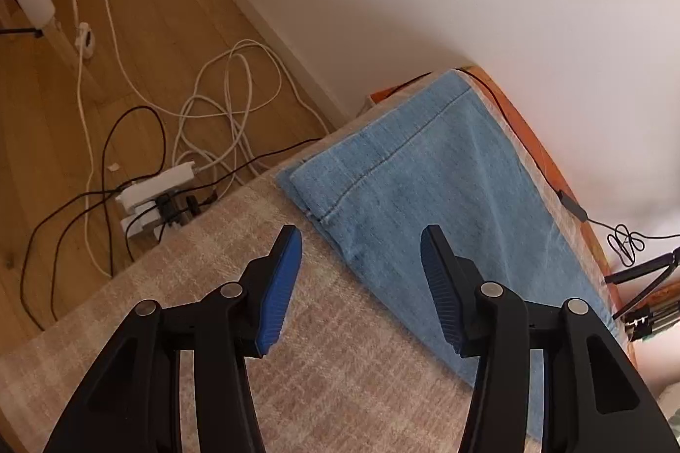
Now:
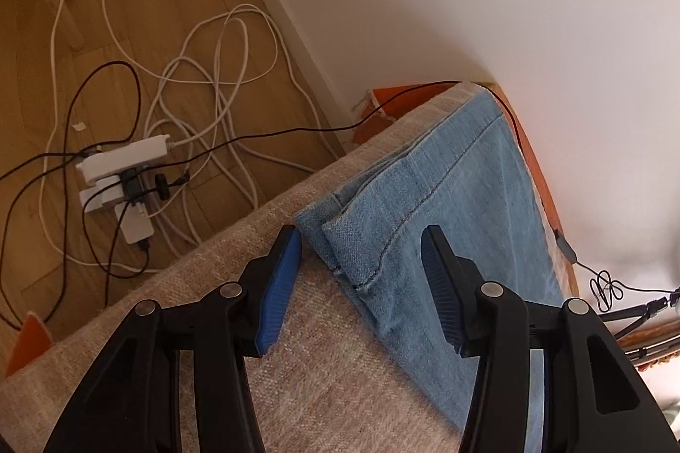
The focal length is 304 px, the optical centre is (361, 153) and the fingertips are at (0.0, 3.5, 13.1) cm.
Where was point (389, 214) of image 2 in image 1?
[348, 170]
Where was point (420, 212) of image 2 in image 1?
[380, 170]
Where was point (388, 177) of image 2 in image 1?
[346, 144]
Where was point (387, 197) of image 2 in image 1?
[345, 158]
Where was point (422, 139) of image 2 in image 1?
[380, 117]
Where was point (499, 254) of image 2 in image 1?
[473, 206]
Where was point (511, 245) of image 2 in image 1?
[488, 199]
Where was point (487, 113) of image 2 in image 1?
[454, 89]
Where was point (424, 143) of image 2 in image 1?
[382, 119]
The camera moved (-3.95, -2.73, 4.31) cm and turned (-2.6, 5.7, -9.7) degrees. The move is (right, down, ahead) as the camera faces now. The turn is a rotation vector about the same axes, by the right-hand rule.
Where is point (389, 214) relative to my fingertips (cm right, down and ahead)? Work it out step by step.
In image 1: (348, 170)
Lens distortion: small
With the camera's turn undone = (348, 170) rotated by (2.6, -5.7, 9.7) degrees = (316, 151)
Parallax in x = 316 - 389 = -73 px
Pixels from centre = 316 - 361 = -45 px
Depth = (focal length * move right - pixels from centre * move ahead) / parallax = (304 * (-3.95) - (-45) * 4.31) / (-73) = (-1200.8 - (-193.95)) / (-73) = -1006.85 / (-73) = 13.8 cm
Right of the camera = (x - centre x) * depth / focal length = (389 - 361) * 13.8 / 304 = 1.3 cm
Down from the camera = (y - centre y) * depth / focal length = (214 - 153) * 13.8 / 304 = 2.8 cm
From the fingertips = (right, down, depth) - fingertips = (1.3, 2.8, 13.8) - (0.0, 3.5, 13.1) = (1.3, -0.7, 0.7) cm
If I closed now, would that point be between the fingertips? maybe
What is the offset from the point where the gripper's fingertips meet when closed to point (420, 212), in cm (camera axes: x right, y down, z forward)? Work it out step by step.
In image 1: (380, 170)
Lens distortion: small
With the camera's turn undone = (380, 170) rotated by (2.6, -5.7, 9.7) degrees = (348, 157)
Parallax in x = 348 - 420 = -72 px
Pixels from centre = 348 - 361 = -13 px
Depth = (focal length * move right - pixels from centre * move ahead) / parallax = (304 * (-3.95) - (-13) * 4.31) / (-72) = (-1200.8 - (-56.03)) / (-72) = -1144.77 / (-72) = 15.9 cm
Right of the camera = (x - centre x) * depth / focal length = (420 - 361) * 15.9 / 304 = 3.1 cm
Down from the camera = (y - centre y) * depth / focal length = (212 - 153) * 15.9 / 304 = 3.1 cm
From the fingertips = (right, down, depth) - fingertips = (3.1, 3.1, 15.9) - (0.0, 3.5, 13.1) = (3.1, -0.4, 2.8) cm
If I closed now, would that point be between the fingertips? no
